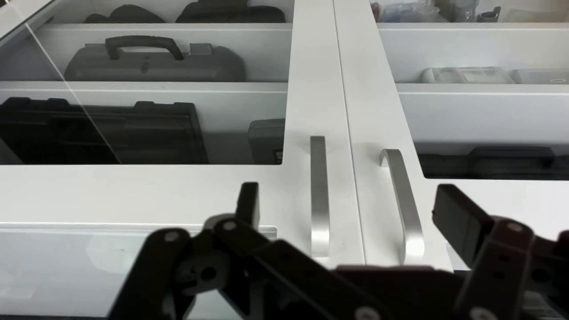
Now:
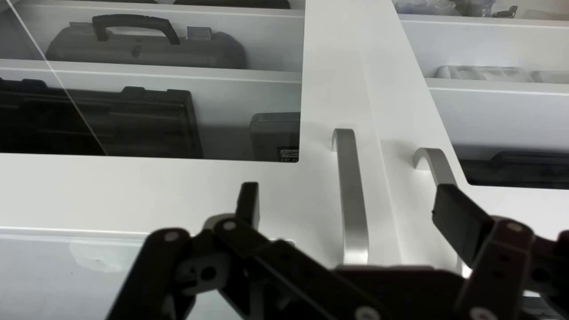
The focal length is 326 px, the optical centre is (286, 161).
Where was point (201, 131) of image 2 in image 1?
[205, 138]
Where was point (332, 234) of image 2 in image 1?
[306, 221]
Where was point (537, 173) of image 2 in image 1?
[511, 165]
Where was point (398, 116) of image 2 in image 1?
[369, 121]
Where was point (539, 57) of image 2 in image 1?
[518, 57]
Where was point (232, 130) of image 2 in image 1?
[233, 136]
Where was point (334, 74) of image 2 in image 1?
[316, 86]
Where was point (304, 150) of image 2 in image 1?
[286, 154]
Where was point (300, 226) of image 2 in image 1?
[280, 216]
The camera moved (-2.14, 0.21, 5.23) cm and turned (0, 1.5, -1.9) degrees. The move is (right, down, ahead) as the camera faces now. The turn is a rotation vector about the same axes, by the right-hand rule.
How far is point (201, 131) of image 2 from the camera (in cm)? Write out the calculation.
Match in image 1: (205, 138)
Lens distortion: small
Without the rotation = (205, 138) rotated by (0, -1.5, 1.9) degrees = (197, 135)
Parallax in x = 197 - 201 = -4 px, too small to triangulate
Depth ≈ 50.0 cm
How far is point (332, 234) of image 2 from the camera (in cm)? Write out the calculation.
Match in image 1: (306, 221)
Lens distortion: small
Without the rotation = (306, 221) rotated by (0, -1.5, 1.9) degrees = (295, 221)
Parallax in x = 295 - 332 = -37 px
Pixels from centre = 295 - 286 = 9 px
Depth = (focal length · move right - pixels from centre · move ahead) / parallax = (326 · (-2.14) - 9 · 5.23) / (-37) = (-697.64 - 47.07) / (-37) = -744.71 / (-37) = 20.1 cm
